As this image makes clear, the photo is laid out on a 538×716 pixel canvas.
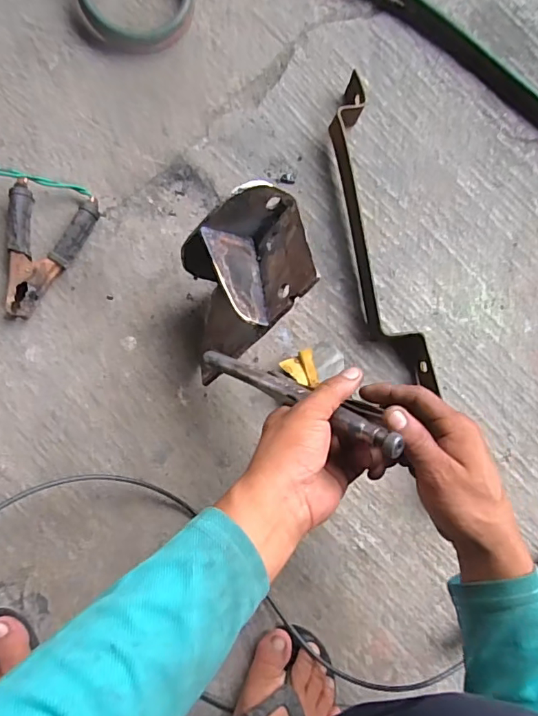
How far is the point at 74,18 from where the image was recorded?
569 mm

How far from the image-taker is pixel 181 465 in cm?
52.9

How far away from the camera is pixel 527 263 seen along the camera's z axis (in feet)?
1.972

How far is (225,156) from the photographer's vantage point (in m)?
0.574

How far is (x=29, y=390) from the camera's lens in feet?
1.700

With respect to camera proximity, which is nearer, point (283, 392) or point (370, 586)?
point (283, 392)

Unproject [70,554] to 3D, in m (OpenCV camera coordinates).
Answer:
(-0.204, 0.202, 0.506)

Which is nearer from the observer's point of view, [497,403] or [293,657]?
[293,657]

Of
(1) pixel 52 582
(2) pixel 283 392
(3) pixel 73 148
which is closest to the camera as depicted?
(2) pixel 283 392

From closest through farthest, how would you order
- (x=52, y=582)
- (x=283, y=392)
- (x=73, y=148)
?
(x=283, y=392), (x=52, y=582), (x=73, y=148)

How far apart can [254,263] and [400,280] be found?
0.653 feet

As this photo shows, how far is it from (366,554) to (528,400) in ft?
0.860

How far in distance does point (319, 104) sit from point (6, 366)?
0.469 m

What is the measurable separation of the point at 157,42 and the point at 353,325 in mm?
405

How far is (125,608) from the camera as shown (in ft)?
0.926

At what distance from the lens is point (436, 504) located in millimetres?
358

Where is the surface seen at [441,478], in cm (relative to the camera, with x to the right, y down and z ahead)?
(12.3, 8.6, 35.0)

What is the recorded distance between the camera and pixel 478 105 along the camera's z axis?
2.016ft

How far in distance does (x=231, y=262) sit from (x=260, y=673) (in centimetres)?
40.1

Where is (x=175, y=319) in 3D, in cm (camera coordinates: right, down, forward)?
(-10.3, -4.2, 54.3)

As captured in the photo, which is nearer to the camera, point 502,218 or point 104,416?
point 104,416

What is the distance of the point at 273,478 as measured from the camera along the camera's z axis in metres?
0.330

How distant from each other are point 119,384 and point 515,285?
478 mm
